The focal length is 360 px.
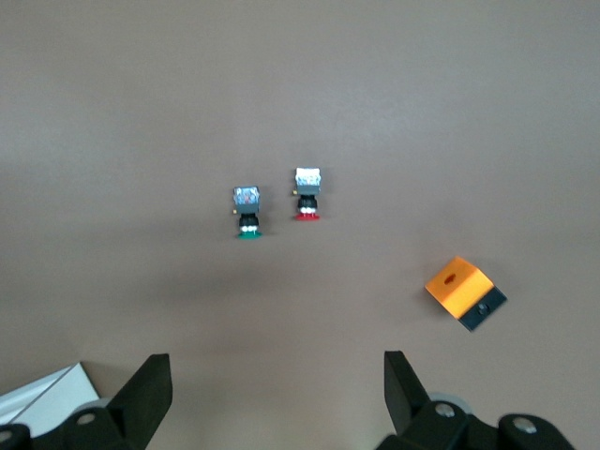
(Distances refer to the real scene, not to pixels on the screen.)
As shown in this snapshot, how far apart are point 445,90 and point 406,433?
21.09 inches

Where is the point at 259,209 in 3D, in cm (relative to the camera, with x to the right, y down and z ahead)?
(-6.7, -2.6, 56.4)

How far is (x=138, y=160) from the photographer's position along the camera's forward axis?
552 mm

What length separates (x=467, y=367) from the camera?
2.009 feet

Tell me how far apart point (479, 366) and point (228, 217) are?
1.602 ft

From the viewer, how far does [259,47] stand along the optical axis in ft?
1.707

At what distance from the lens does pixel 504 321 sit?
23.46 inches

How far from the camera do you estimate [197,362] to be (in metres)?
0.614

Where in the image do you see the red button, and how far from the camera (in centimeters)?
(307, 196), 54.1 centimeters

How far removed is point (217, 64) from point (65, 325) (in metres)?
0.494

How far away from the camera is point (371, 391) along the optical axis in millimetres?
622

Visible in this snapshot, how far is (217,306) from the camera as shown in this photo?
0.595m

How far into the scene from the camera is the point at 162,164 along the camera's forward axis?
1.813 ft

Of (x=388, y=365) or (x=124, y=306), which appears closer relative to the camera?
(x=388, y=365)

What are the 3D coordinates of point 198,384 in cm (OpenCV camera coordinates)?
(-17.9, 27.3, 62.2)

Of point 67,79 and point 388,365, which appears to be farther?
point 67,79

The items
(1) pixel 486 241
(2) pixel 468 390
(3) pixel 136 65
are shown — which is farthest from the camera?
(2) pixel 468 390

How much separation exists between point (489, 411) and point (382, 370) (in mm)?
207
